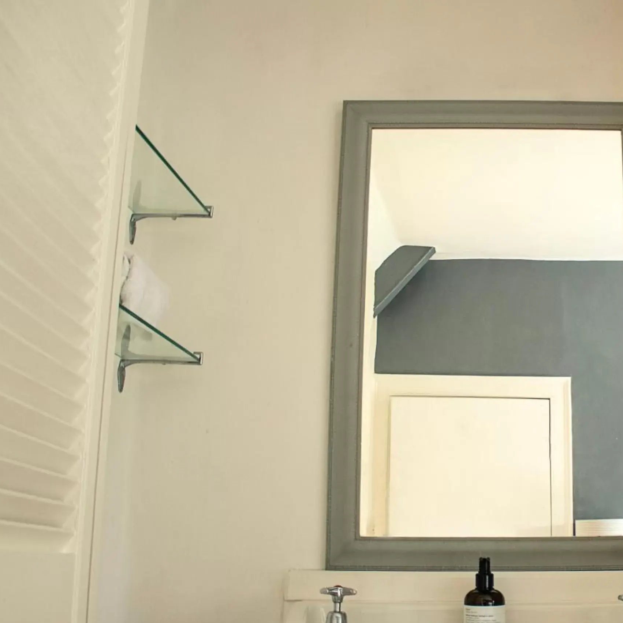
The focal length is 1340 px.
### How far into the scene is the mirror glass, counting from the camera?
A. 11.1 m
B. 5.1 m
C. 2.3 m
C.

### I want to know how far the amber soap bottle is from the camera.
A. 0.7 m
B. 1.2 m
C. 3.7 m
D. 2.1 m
D.

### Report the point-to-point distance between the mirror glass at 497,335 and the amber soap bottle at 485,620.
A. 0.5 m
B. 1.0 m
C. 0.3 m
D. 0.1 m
A.

